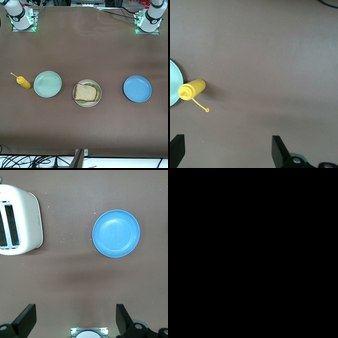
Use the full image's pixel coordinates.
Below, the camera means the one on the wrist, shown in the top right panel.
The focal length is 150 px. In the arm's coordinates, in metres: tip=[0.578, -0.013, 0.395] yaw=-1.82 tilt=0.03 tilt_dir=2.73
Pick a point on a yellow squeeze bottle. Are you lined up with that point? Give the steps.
Yellow squeeze bottle: at (192, 88)
Where the gripper would land: (235, 85)
Offset right in the picture ≈ -0.120 m
Offset up in the picture ≈ 0.013 m (as if seen from straight overhead; perspective puts the point's pixel below the landing spot)
Picture right, in the arm's axes = (cos(yaw), sin(yaw)) = (cos(-1.82), sin(-1.82)) = (-0.247, -0.969)
Picture up, in the arm's axes = (-sin(yaw), cos(yaw)) = (0.969, -0.247)
Move = offset right · picture right + offset up · picture up = -0.120 · (-0.247, -0.969) + 0.013 · (0.969, -0.247) = (0.042, 0.113) m
Target = tip + move = (0.578, -0.013) + (0.042, 0.113) = (0.620, 0.100) m
Distance to move = √(0.042² + 0.113²) = 0.121 m
Lined up (within 0.02 m)? 0.121 ≥ 0.02, so no
